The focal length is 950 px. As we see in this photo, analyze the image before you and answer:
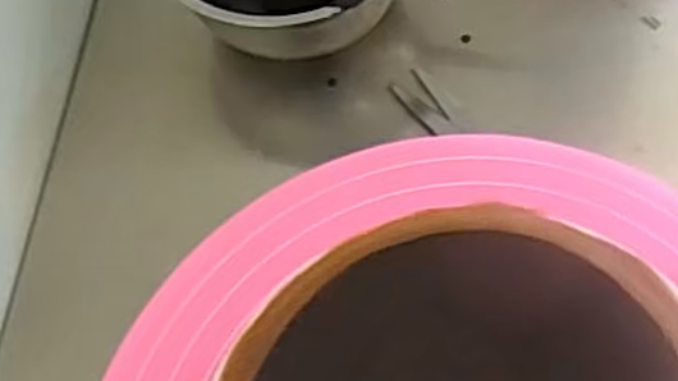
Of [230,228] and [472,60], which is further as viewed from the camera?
[472,60]

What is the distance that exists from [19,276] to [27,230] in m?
0.027

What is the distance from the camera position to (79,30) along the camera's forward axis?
62.7 centimetres

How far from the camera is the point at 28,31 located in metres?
0.572

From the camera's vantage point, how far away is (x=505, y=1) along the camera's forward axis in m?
0.607

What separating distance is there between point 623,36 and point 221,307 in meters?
0.326

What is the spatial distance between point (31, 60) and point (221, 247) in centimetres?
22.8

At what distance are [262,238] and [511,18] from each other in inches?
10.60

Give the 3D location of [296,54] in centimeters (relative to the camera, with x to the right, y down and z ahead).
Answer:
(-2.5, -8.2, 57.5)

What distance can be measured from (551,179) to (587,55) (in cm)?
20.3

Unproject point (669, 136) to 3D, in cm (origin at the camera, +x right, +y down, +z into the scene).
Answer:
(20.0, -3.3, 55.3)

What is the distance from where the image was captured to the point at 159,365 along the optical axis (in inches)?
15.47

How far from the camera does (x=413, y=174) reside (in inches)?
16.51

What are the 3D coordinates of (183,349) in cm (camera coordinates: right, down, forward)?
(-6.0, 6.3, 39.6)

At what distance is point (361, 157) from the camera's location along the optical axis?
0.424 meters

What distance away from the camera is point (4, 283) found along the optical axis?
560mm

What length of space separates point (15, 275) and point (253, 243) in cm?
20.7

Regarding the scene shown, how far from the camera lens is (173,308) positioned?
402 millimetres

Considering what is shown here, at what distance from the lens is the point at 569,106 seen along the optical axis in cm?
57.7
